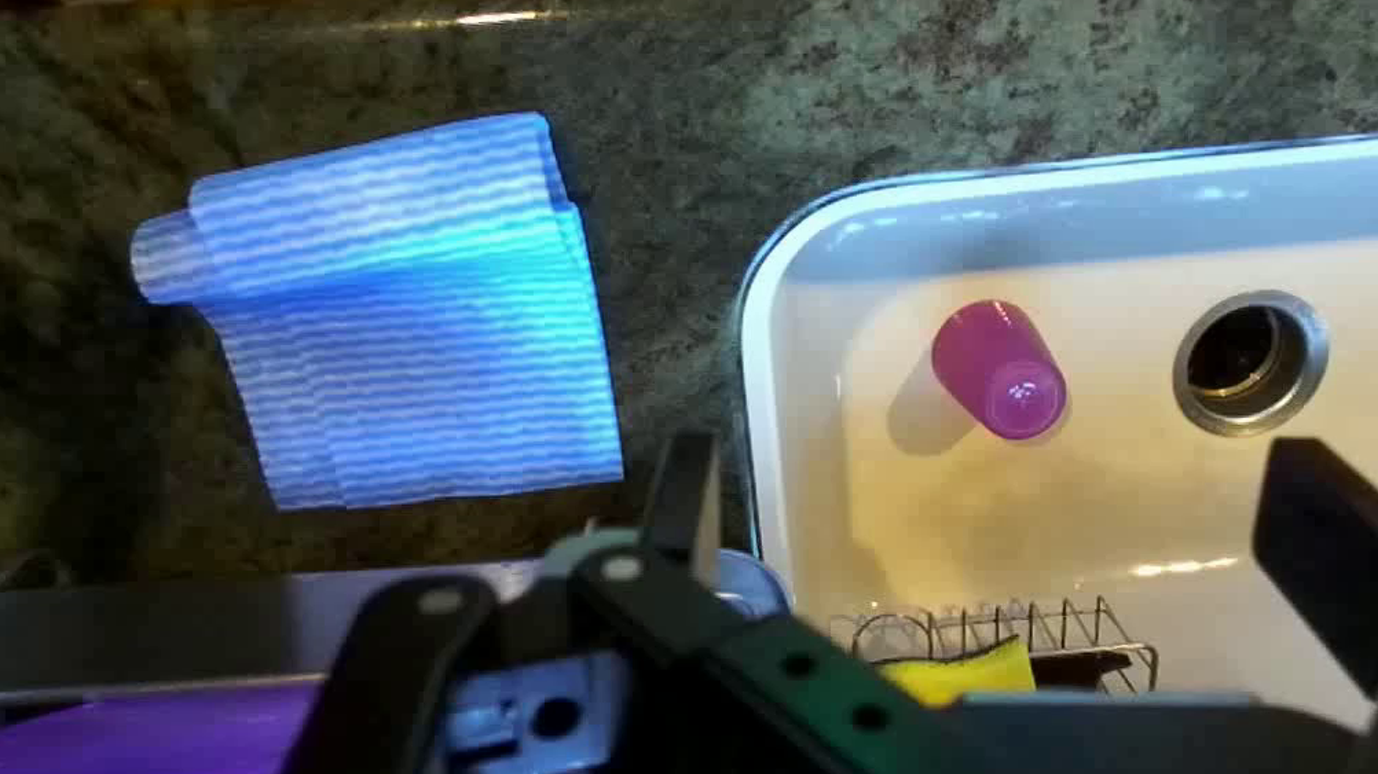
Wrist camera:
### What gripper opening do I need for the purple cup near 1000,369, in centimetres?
6.7 cm

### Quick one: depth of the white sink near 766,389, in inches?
18.3 in

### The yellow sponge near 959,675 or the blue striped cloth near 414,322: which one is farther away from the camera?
the yellow sponge

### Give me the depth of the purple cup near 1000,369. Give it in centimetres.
61.2 cm

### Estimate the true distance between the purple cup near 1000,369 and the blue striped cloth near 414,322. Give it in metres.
0.341 m

